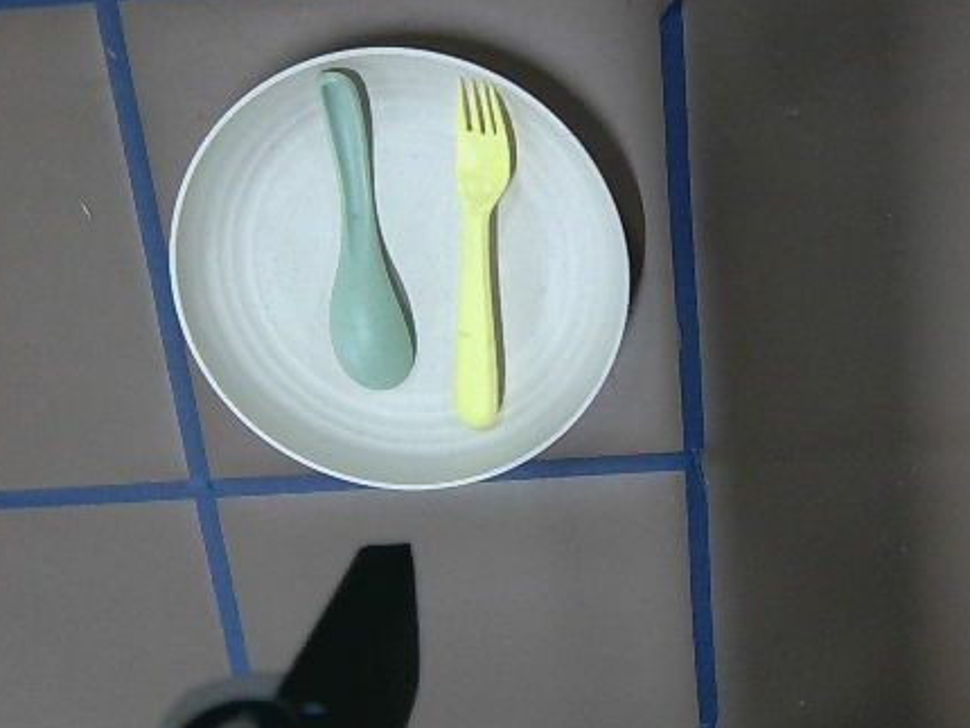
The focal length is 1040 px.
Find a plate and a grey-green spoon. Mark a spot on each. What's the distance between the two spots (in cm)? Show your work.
Plate: pixel (256, 210), depth ≈ 47.1 cm
Grey-green spoon: pixel (373, 334), depth ≈ 47.6 cm
Difference across the image ≈ 7.7 cm
Depth difference = 47.6 - 47.1 = 0.5 cm
Total distance = √(difference across the image² + depth difference²) = √(7.7² + 0.5²) = 7.7 cm
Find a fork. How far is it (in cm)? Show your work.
Location: (481, 131)
Edges: (482, 427), (485, 82)
Size in the image = √((485 - 482)² + (427 - 82)²) = 345 px
Physical size ≈ 16.0 cm
Distance from the camera = focal length · physical size / size in the image = 1040 · 16.0 / 345 = 48.2 cm
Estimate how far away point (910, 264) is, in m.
0.476
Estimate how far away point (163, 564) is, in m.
0.522
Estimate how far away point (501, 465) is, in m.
0.480
